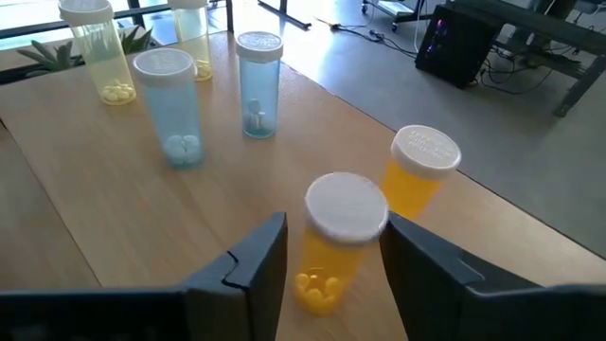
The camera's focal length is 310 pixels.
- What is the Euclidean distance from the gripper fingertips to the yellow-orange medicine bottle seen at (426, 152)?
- 4.4 centimeters
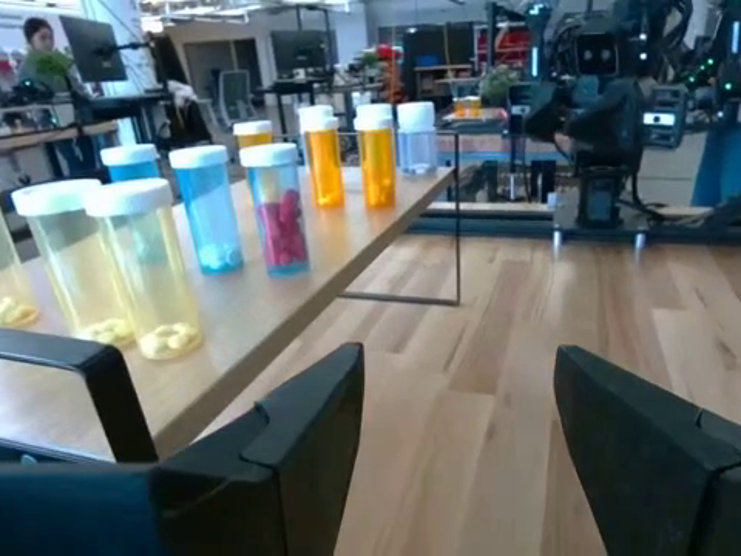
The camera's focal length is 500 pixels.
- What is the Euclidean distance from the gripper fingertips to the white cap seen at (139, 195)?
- 12.8 centimeters
